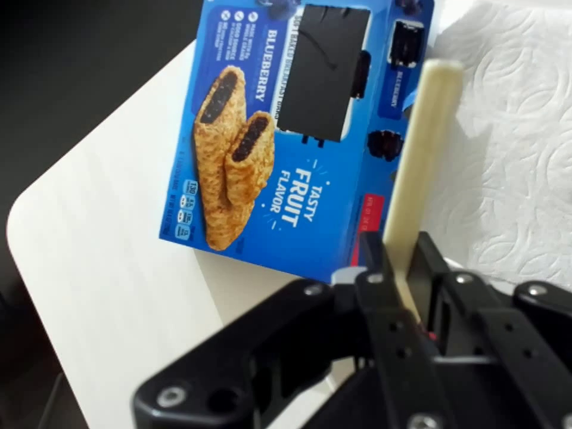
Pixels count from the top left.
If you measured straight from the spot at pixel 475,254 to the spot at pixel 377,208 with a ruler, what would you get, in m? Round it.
Roughly 0.08 m.
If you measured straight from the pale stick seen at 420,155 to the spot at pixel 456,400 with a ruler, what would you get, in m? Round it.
Roughly 0.08 m.
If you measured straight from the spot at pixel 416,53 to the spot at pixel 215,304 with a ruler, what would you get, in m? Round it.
Roughly 0.24 m.
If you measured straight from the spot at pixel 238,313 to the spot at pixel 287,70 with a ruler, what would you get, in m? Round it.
Roughly 0.19 m.
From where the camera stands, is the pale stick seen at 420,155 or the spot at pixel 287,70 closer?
Should be the pale stick seen at 420,155.
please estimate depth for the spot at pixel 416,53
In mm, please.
Approximately 276 mm.
